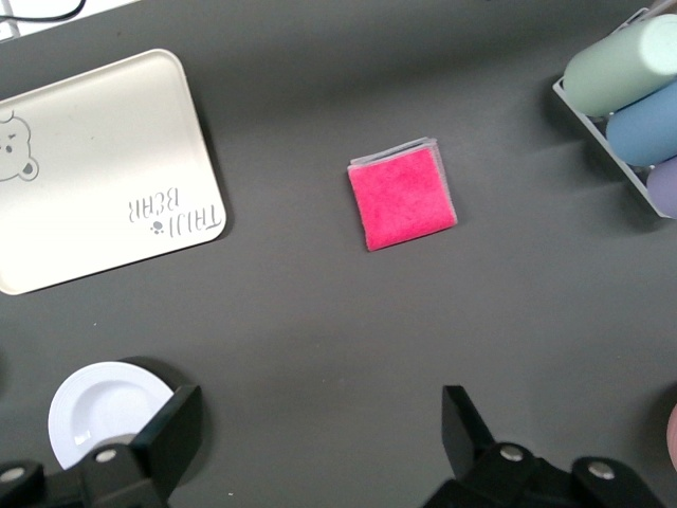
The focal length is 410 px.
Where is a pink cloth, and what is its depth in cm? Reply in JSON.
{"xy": [400, 189], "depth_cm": 53.1}
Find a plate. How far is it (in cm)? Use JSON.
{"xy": [107, 401], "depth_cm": 62.4}
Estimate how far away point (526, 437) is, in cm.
57.2
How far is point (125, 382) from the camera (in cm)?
60.5
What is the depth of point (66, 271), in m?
0.609
